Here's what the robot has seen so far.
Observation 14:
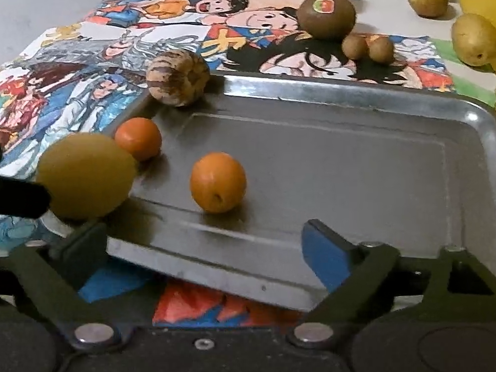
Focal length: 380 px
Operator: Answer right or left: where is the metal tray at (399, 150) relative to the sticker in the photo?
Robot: right
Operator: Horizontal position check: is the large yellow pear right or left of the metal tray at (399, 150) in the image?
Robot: left
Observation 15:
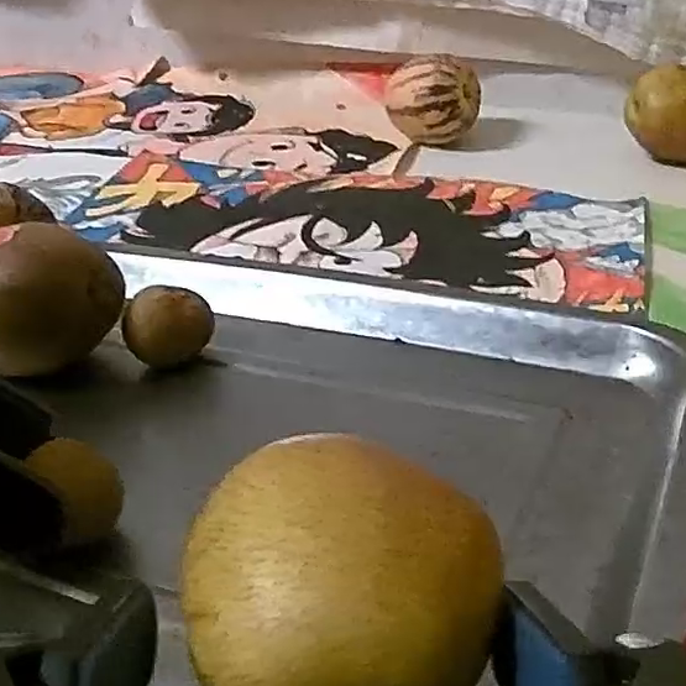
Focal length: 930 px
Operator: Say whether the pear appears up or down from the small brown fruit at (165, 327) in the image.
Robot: down
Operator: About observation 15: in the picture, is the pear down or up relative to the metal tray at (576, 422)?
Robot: down
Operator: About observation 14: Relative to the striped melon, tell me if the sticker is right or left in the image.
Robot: right
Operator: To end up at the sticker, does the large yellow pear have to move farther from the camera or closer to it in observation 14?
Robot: farther
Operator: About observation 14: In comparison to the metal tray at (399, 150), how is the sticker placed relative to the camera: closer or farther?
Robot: farther
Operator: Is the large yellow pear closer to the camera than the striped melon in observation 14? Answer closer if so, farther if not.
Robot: closer
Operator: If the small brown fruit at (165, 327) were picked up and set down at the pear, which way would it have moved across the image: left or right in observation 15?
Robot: right
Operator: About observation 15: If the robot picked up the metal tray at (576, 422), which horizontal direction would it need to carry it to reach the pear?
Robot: left
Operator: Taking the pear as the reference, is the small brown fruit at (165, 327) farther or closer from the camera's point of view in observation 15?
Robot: farther
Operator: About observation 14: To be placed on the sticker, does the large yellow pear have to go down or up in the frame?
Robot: up
